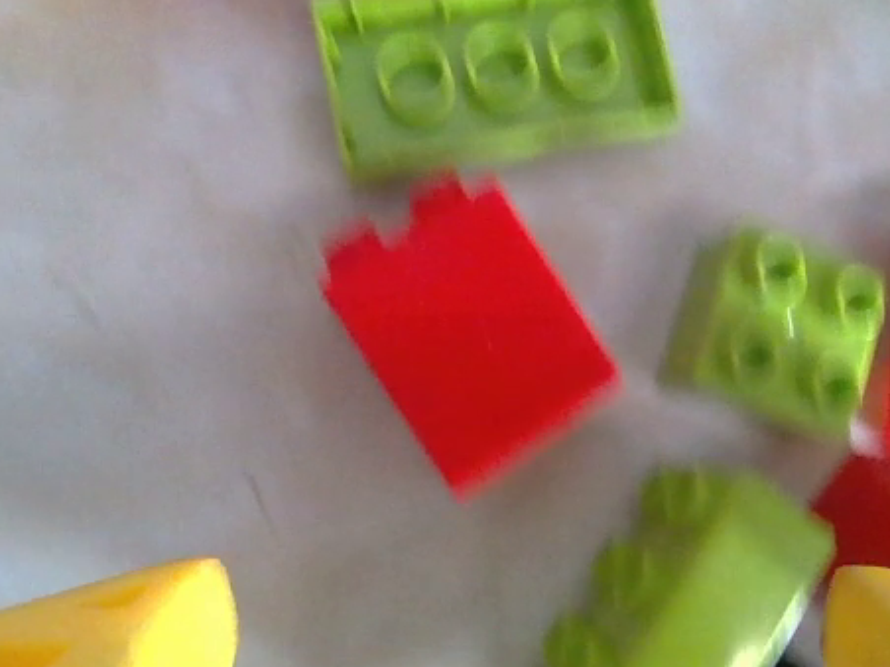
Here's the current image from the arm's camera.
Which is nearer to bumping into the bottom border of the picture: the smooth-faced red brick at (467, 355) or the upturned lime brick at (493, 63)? The smooth-faced red brick
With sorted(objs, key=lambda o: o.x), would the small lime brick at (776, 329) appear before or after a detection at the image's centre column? After
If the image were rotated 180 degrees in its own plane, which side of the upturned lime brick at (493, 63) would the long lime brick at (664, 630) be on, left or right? Left
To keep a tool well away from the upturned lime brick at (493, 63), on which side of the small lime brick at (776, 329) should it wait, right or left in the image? Right
